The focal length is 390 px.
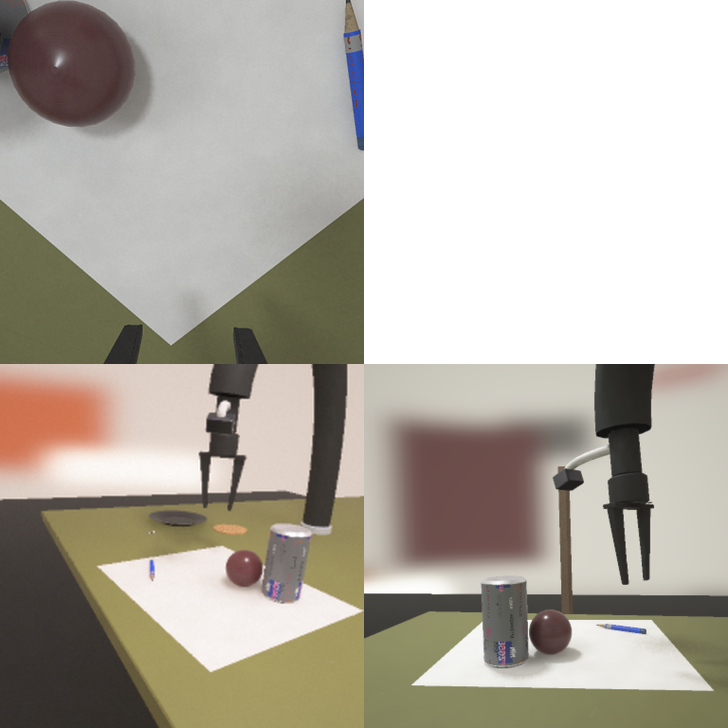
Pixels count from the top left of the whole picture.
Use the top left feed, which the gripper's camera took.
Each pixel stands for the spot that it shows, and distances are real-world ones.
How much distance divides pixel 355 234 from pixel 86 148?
8.11 inches

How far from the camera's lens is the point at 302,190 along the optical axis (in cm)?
27.8

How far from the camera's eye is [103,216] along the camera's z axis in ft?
0.946

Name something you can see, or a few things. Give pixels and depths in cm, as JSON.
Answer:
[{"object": "pen", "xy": [357, 79], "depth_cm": 24.3}, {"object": "ball", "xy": [71, 64], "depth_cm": 19.0}]

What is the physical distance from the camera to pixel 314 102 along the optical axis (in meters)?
0.258

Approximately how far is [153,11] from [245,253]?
0.179 metres

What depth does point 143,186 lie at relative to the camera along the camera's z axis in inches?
11.03

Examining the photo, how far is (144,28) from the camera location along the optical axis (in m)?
0.246

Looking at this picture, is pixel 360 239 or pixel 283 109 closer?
pixel 283 109

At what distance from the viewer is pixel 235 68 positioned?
25.2cm

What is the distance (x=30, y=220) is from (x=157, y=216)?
0.092m

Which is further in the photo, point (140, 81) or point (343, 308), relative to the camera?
point (343, 308)

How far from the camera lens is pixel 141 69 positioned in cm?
25.4

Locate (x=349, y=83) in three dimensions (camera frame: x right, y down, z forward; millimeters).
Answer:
(109, -64, 253)

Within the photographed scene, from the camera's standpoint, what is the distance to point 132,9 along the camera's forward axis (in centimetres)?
24.3

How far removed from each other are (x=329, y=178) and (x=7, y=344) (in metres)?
0.287

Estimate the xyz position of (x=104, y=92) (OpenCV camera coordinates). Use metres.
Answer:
(-0.039, -0.046, 0.203)

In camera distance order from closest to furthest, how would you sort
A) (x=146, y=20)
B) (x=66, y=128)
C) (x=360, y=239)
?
(x=146, y=20)
(x=66, y=128)
(x=360, y=239)
